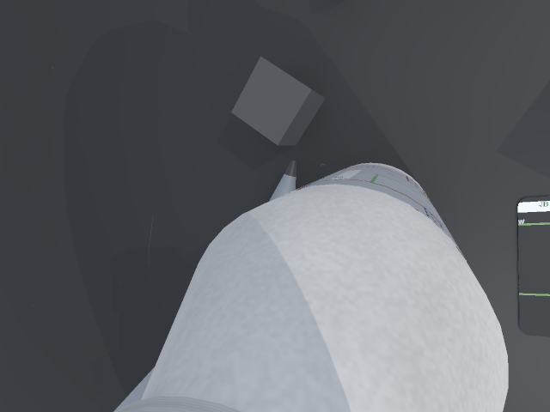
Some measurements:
- left or right from the gripper to the bottle at (x=333, y=310): Right
- TCP correction for the block at (x=277, y=104): 0.009 metres to the right, then 0.078 metres up
- the block at (x=277, y=104) offset from the jaw tips along pointing direction: 0.048 metres
- end effector tip to the surface at (x=106, y=345) distance: 0.151 metres
